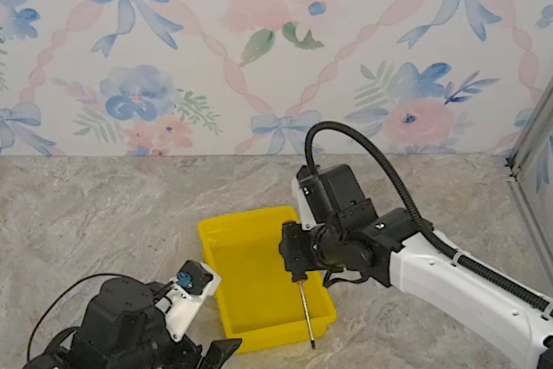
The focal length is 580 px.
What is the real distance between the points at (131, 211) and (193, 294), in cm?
50.4
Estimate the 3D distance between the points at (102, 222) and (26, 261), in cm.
15.6
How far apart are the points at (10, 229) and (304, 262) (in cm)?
60.1
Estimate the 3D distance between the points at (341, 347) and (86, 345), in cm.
50.6
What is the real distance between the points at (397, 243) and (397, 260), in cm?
1.9
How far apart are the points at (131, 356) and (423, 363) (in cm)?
53.6
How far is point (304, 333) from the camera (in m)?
0.864
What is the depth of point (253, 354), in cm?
95.3
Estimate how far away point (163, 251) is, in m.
1.082
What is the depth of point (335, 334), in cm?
97.6
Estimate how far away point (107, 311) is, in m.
0.584
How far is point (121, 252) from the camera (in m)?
1.080
